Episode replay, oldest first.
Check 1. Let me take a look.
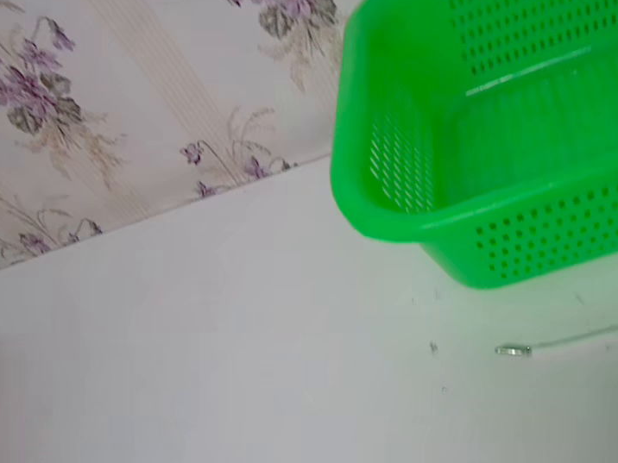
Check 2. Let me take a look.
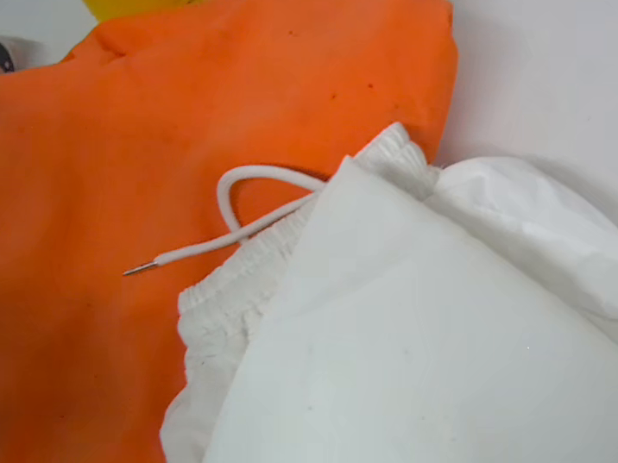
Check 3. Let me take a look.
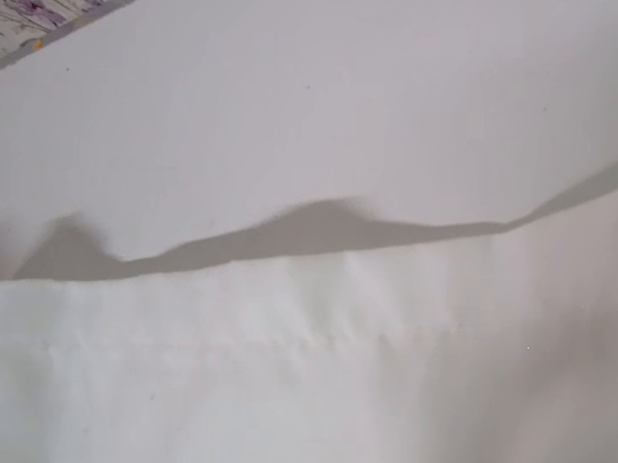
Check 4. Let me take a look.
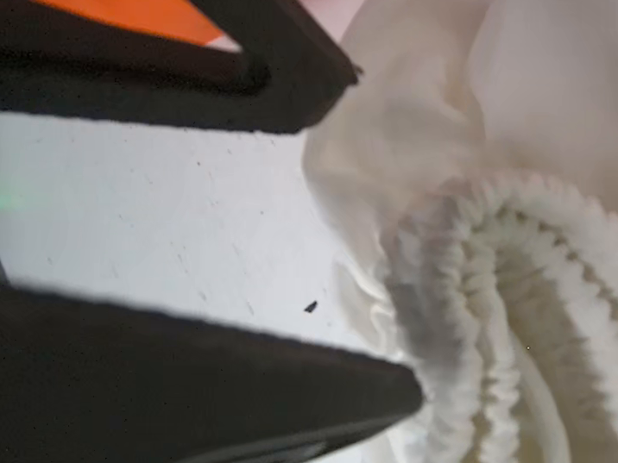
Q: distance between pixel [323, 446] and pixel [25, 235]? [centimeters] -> 21.5 centimetres
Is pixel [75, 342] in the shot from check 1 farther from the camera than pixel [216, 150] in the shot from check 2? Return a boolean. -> true
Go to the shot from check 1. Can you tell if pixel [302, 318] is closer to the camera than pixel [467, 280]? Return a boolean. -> false
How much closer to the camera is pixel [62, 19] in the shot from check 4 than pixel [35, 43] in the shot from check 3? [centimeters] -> 26.7 centimetres
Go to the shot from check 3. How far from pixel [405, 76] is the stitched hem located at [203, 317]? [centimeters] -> 8.1 centimetres
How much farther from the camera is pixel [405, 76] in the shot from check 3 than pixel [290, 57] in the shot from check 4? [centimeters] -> 5.5 centimetres
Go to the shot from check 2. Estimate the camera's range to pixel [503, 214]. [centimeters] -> 34.3 centimetres
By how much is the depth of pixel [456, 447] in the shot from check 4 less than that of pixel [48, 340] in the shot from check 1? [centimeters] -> 44.8 centimetres
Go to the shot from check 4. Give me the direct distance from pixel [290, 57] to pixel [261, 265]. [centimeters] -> 9.3 centimetres
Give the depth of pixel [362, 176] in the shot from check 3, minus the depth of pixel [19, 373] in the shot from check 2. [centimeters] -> -20.5 centimetres
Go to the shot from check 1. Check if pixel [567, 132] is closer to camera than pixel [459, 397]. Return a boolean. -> false
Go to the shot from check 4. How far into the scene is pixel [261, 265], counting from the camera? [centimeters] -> 18.3 centimetres
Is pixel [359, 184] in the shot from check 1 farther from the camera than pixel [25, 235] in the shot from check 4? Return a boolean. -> true
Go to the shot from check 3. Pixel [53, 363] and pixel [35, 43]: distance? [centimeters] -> 19.8 centimetres
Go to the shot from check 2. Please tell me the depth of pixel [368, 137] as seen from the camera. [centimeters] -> 36.1 centimetres
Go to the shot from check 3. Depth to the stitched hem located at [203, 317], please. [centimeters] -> 17.2 centimetres
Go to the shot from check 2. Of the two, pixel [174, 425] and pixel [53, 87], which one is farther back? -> pixel [53, 87]
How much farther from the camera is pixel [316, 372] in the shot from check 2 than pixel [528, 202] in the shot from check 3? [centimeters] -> 17.6 centimetres
